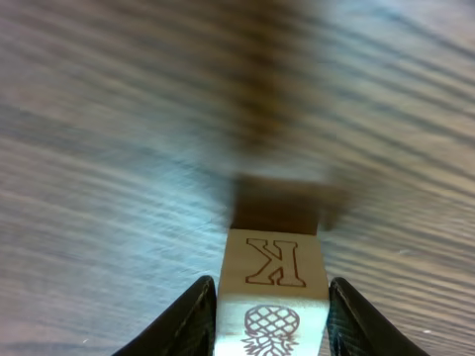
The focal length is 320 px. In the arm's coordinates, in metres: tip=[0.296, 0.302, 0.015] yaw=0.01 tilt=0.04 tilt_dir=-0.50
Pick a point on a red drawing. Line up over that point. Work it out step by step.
Red drawing: pixel (271, 320)
Going straight down, the gripper lands at: (269, 294)
Offset right in the picture: about 0.000 m
Offset up in the picture: about -0.001 m
Picture right, in the arm's axes = (cos(yaw), sin(yaw)) = (cos(0.01), sin(0.01)) = (1.000, 0.010)
Picture up, in the arm's axes = (-sin(yaw), cos(yaw)) = (-0.010, 1.000)
Move = offset right * picture right + offset up * picture up = 0.000 * (1.000, 0.010) + (-0.001) * (-0.010, 1.000) = (0.000, -0.001) m
Target = tip + move = (0.296, 0.302) + (0.000, -0.001) = (0.296, 0.301) m
Distance to move = sqrt(0.000^2 + (-0.001)^2) = 0.001 m
Lined up before moving (within 0.02 m)? 0.001 < 0.02, so yes
